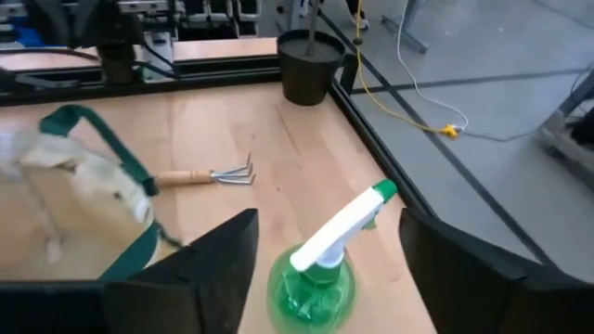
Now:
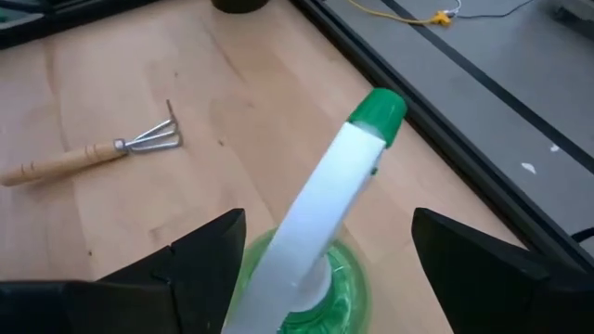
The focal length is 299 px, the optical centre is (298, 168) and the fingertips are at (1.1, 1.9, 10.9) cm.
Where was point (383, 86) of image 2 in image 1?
[392, 178]
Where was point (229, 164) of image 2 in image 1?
[281, 204]
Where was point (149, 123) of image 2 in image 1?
[231, 165]
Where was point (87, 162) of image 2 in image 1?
[189, 181]
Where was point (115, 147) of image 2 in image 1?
[209, 175]
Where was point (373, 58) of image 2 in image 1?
[388, 158]
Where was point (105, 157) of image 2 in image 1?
[201, 180]
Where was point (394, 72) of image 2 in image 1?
[401, 169]
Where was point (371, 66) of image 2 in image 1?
[386, 162]
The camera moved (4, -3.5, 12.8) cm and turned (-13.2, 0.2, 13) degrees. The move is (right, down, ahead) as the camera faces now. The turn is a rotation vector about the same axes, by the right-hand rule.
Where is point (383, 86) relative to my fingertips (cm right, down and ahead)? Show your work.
Same point in image 1: (392, 178)
Lens distortion: small
Without the rotation = (392, 178) rotated by (13.2, -0.2, -13) degrees = (385, 87)
Shift in x = 385 − 383 = 2 px, too small to triangulate
Depth by eye ≈ 29.9 cm
Right of the camera = (x − centre x) × depth ÷ focal length = (383 − 298) × 29.9 ÷ 299 = 8.5 cm
Down from the camera = (y − centre y) × depth ÷ focal length = (86 − 168) × 29.9 ÷ 299 = -8.2 cm
From the fingertips = (right, down, depth) − fingertips = (8.5, -8.2, 29.9) − (1.1, 1.9, 10.9) = (7.4, -10.1, 19.0) cm
Would closing now pinch that exact spot? no
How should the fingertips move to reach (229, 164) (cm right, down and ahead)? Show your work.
Same point in image 1: (281, 204)
Lens distortion: small
Without the rotation = (281, 204) rotated by (13.2, -0.2, -13) degrees = (281, 138)
Shift in x = 281 − 229 = 52 px
Pixels from centre = 281 − 298 = -17 px
Depth = (focal length × move right − pixels from centre × move ahead) ÷ shift = (299 × 4 − (-17) × 12.8) ÷ 52 = (1196 − (-217.6)) ÷ 52 = 1413.6 ÷ 52 = 27.2 cm
Right of the camera = (x − centre x) × depth ÷ focal length = (229 − 298) × 27.2 ÷ 299 = -6.3 cm
Down from the camera = (y − centre y) × depth ÷ focal length = (164 − 168) × 27.2 ÷ 299 = -0.4 cm
From the fingertips = (right, down, depth) − fingertips = (-6.3, -0.4, 27.2) − (1.1, 1.9, 10.9) = (-7.4, -2.3, 16.3) cm
Would closing now pinch that exact spot? no
